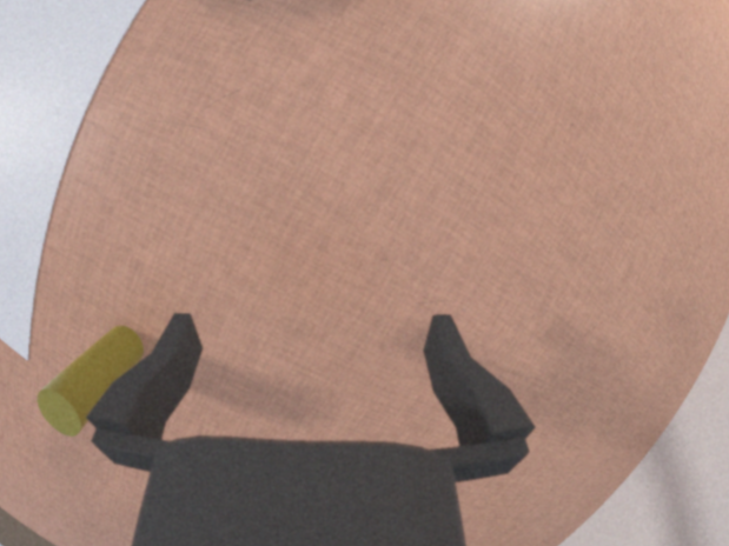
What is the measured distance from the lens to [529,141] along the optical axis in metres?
0.190

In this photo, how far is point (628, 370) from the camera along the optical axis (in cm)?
25.9

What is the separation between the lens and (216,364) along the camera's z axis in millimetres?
197

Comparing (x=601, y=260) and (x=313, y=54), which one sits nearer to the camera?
(x=313, y=54)

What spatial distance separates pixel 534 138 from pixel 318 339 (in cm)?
18.4

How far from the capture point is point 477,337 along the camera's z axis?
21.8 centimetres

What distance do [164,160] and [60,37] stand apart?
13.1 cm

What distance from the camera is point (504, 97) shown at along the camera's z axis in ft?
0.592

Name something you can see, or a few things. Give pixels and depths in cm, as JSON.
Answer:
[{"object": "cylinder", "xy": [88, 379], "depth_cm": 12.7}]

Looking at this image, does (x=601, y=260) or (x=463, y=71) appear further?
(x=601, y=260)

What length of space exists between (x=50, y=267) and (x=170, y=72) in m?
0.152

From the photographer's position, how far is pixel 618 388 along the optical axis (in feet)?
0.864

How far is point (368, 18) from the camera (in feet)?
0.519

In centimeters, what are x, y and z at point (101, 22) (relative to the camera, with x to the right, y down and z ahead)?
(-15.6, -15.8, 12.8)

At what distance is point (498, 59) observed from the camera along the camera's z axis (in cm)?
17.4

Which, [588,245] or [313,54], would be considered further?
[588,245]

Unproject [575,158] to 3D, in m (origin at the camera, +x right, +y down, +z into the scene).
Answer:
(0.145, -0.077, 0.197)

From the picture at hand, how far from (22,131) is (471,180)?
0.296 meters
